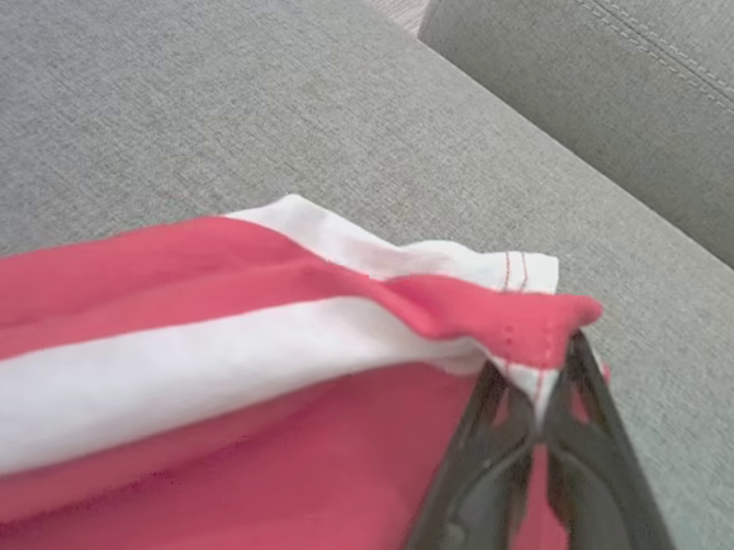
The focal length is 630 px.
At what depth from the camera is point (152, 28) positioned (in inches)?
9.73

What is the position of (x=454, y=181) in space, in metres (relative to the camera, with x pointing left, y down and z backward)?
(-0.031, -0.033, -0.222)

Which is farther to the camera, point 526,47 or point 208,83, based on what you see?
point 526,47

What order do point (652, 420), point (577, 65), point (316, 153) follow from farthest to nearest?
1. point (577, 65)
2. point (316, 153)
3. point (652, 420)

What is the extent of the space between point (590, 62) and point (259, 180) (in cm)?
24.7

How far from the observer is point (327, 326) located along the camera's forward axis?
0.446 ft

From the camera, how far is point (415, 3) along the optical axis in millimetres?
849

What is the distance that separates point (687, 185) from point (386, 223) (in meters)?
0.238

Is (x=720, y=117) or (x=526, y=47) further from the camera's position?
(x=526, y=47)

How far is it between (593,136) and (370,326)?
0.300 m

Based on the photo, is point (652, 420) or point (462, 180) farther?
point (462, 180)

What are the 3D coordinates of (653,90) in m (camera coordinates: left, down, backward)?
(-0.167, -0.111, -0.346)

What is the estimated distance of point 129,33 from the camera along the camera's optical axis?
0.801ft

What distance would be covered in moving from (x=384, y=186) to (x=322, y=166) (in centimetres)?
2.1

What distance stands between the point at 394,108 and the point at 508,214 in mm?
60

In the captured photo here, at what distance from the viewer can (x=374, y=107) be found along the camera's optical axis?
0.238 metres

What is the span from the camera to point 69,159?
0.212 meters

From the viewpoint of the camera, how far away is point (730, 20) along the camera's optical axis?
323 mm

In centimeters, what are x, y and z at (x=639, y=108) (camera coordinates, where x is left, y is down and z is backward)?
(-16.2, -10.2, -35.4)

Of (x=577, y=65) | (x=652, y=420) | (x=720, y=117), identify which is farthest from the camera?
(x=577, y=65)

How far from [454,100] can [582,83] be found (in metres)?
0.168

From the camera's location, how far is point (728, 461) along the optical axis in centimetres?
17.3

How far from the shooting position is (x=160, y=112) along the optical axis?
0.739 ft
